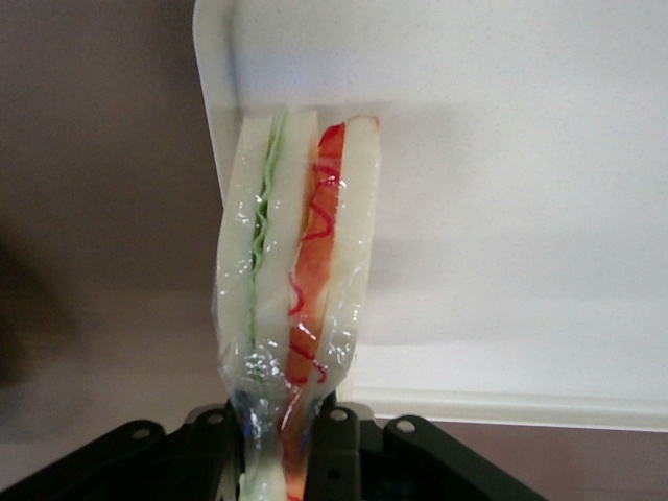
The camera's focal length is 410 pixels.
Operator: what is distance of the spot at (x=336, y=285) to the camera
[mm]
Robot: ~125 millimetres
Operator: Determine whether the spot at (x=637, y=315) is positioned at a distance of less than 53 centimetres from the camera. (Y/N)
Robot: Y
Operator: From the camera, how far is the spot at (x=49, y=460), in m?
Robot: ~0.378 metres
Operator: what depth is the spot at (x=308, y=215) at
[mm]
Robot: ~130 millimetres
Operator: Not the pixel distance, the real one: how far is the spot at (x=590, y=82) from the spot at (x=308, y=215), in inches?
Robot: ~5.1 inches
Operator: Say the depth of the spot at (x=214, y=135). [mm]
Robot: ~177 millimetres
